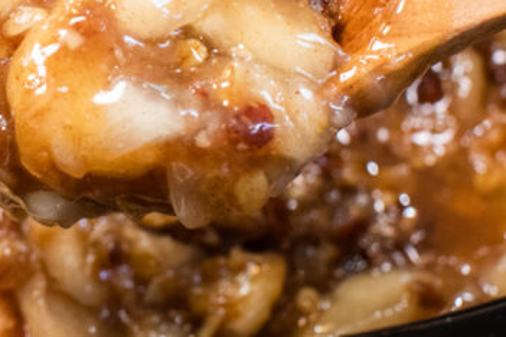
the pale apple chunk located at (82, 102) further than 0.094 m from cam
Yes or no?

Yes.

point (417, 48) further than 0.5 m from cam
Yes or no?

No.

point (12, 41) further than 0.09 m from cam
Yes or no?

Yes.

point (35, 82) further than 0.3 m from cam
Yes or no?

No.

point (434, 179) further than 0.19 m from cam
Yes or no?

Yes.

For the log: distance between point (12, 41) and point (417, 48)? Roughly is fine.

Approximately 6 cm.

